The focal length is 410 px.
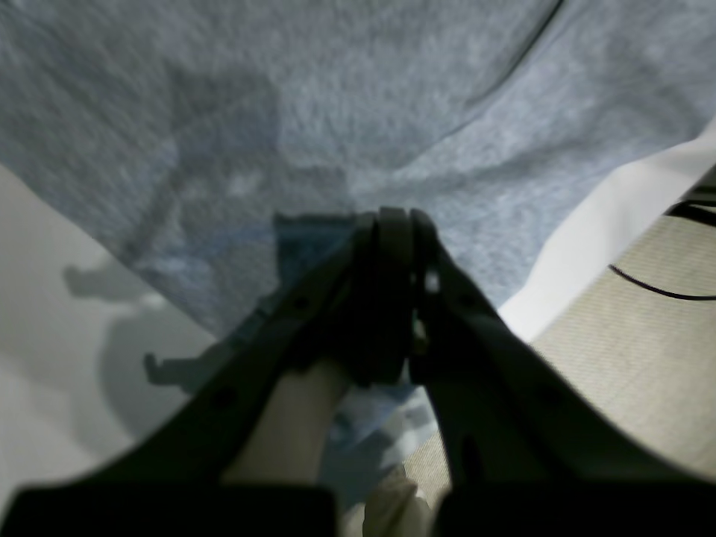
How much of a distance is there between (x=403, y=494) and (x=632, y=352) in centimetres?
78.9

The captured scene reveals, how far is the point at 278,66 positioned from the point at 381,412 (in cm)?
17.0

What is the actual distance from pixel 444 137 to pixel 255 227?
0.10 metres

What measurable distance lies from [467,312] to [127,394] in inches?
7.45

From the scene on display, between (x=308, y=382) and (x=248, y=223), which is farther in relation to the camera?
(x=248, y=223)

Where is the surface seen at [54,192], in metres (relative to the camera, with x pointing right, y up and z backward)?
(-0.131, 0.033, -0.184)

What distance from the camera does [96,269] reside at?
192 mm

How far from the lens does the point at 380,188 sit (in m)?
0.19

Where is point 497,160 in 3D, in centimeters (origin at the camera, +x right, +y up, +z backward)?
(6.9, 5.3, -19.7)

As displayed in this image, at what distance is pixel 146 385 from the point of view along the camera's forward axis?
0.671 feet

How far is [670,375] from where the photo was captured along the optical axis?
118.0 cm

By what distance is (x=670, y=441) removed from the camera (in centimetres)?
123.1

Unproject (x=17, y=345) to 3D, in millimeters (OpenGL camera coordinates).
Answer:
(-157, -36, -197)

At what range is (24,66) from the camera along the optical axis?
175mm

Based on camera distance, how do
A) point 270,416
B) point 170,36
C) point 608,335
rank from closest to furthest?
point 270,416 → point 170,36 → point 608,335

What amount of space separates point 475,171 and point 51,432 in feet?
0.80

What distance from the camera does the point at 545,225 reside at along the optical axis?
0.20 metres

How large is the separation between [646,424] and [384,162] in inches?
57.67

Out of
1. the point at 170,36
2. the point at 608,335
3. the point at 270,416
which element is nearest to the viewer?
the point at 270,416

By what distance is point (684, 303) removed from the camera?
3.716 feet

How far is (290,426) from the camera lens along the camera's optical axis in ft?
0.24

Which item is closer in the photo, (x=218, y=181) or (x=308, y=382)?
(x=308, y=382)

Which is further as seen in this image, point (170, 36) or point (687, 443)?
point (687, 443)
